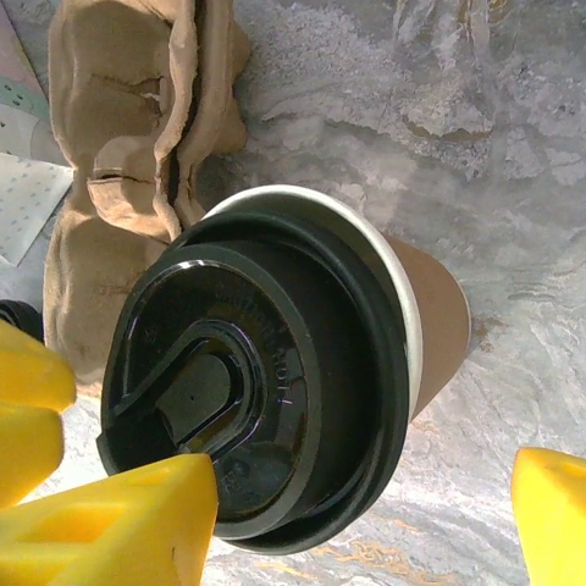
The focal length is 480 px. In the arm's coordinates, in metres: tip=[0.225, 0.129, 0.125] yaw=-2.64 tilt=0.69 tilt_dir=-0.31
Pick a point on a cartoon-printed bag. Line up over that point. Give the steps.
Cartoon-printed bag: at (20, 176)
Going straight down, the gripper lands at: (392, 456)
Offset right in the picture ≈ -0.287 m
Offset up in the picture ≈ 0.123 m
Picture right, in the arm's axes = (cos(yaw), sin(yaw)) = (cos(-2.64), sin(-2.64)) = (-0.877, -0.481)
Picture up, in the arm's axes = (-sin(yaw), cos(yaw)) = (0.481, -0.877)
Move = offset right × picture right + offset up × picture up = -0.287 × (-0.877, -0.481) + 0.123 × (0.481, -0.877) = (0.311, 0.030) m
New position = tip + move = (0.225, 0.129) + (0.311, 0.030) = (0.536, 0.159) m
Length of the move = √(0.311² + 0.030²) = 0.312 m
Lined up already (within 0.02 m)? 0.312 ≥ 0.02, so no
